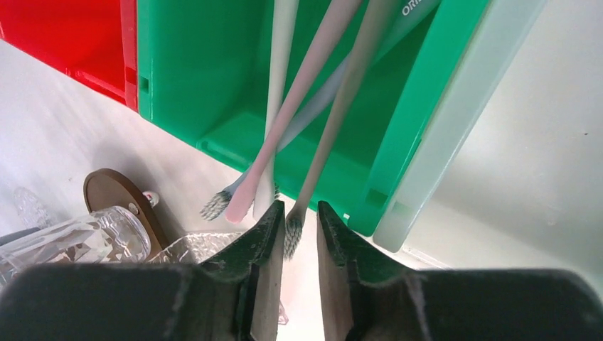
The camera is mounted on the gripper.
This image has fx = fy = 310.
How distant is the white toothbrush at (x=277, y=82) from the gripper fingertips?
approximately 6.0cm
